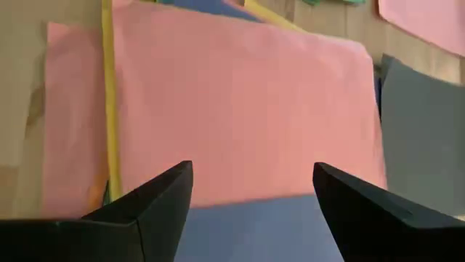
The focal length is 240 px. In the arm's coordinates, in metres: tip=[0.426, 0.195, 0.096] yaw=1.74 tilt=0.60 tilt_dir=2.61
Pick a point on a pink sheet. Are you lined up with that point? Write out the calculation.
Pink sheet: at (245, 94)
Where the gripper would land if lowered straight down: (195, 163)
Offset right in the image ~ 0.051 m
Offset up in the image ~ 0.066 m
Image right, in the arm's axes = (cos(yaw), sin(yaw)) = (cos(1.74), sin(1.74)) = (-0.168, 0.986)
Image up, in the arm's axes = (-sin(yaw), cos(yaw)) = (-0.986, -0.168)
Move = offset right * image right + offset up * image up = 0.051 * (-0.168, 0.986) + 0.066 * (-0.986, -0.168) = (-0.074, 0.039) m
Goal = tip + move = (0.426, 0.195) + (-0.074, 0.039) = (0.352, 0.234) m
Length of the move = sqrt((-0.074)**2 + 0.039**2) = 0.084 m
Lined up (within 0.02 m)? 0.084 >= 0.02, so no
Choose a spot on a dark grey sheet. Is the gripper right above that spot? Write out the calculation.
Dark grey sheet: at (422, 100)
Where the gripper would land if lowered straight down: (195, 163)
Offset right in the image ~ 0.373 m
Offset up in the image ~ 0.092 m
Image right, in the arm's axes = (cos(yaw), sin(yaw)) = (cos(1.74), sin(1.74)) = (-0.168, 0.986)
Image up, in the arm's axes = (-sin(yaw), cos(yaw)) = (-0.986, -0.168)
Move = offset right * image right + offset up * image up = 0.373 * (-0.168, 0.986) + 0.092 * (-0.986, -0.168) = (-0.153, 0.352) m
Goal = tip + move = (0.426, 0.195) + (-0.153, 0.352) = (0.273, 0.547) m
Length of the move = sqrt((-0.153)**2 + 0.352**2) = 0.384 m
Lined up (within 0.02 m)? 0.384 >= 0.02, so no
